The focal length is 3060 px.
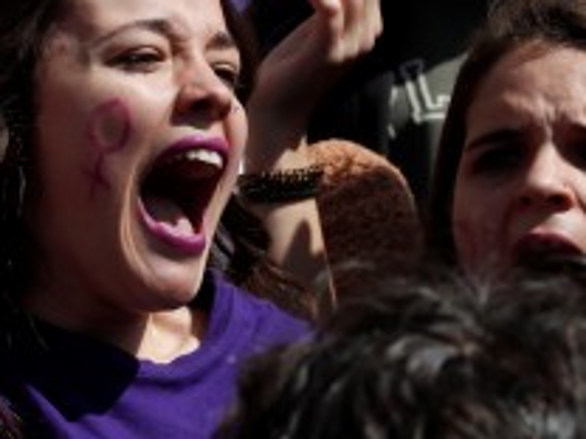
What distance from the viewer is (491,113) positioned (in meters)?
3.65

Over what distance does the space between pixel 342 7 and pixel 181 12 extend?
76cm

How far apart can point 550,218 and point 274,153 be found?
71cm

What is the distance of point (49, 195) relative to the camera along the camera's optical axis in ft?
11.0

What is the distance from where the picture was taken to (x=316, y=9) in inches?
166

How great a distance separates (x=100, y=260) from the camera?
10.9 ft

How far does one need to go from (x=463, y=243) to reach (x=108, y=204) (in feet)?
1.56

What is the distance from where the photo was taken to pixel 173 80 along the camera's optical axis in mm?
3400

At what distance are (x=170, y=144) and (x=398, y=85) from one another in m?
1.30

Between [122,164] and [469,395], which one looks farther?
[122,164]

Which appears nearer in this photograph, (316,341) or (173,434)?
(316,341)

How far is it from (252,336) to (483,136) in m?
0.43

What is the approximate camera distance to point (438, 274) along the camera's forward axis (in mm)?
2347

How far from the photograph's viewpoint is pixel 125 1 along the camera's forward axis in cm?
342

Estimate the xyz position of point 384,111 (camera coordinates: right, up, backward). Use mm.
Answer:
(137, 162, -4589)

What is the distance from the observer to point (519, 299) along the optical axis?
88.3 inches

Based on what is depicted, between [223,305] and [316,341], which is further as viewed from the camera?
[223,305]

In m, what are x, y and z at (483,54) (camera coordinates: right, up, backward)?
(0.23, 0.20, -3.73)

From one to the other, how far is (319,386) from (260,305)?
4.47ft

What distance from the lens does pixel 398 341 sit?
2.18 meters

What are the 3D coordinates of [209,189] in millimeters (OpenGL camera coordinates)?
(-94, 33, -3451)
